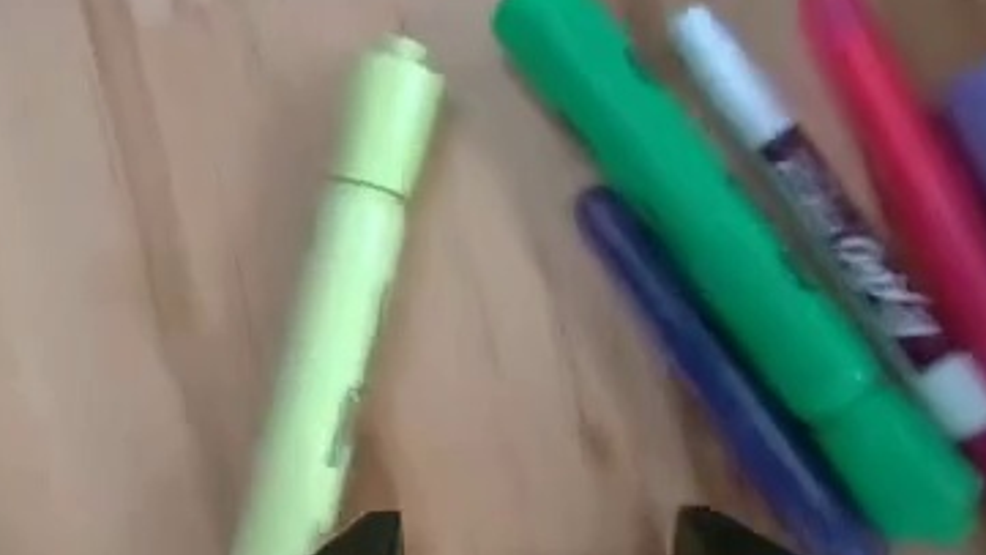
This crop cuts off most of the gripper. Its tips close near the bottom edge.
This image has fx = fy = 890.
can u tell if the pale yellow-green highlighter is left or right of gripper
A: right
B: left
B
The pale yellow-green highlighter: how far in front of the fingers, along the direction the hand points?
A: 20.6cm
B: 38.4cm
C: 11.1cm
D: 6.0cm
D
